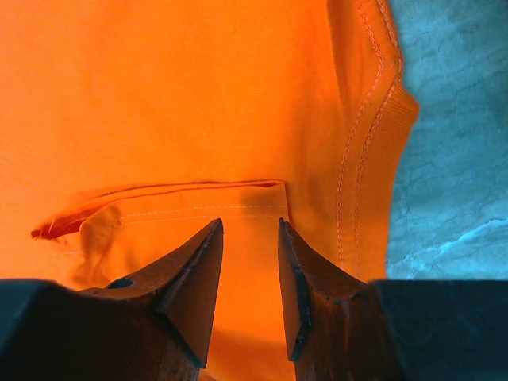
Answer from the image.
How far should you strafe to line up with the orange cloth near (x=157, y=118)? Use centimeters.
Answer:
left by 4.9
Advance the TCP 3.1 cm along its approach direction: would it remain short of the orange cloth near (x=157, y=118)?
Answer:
Yes.
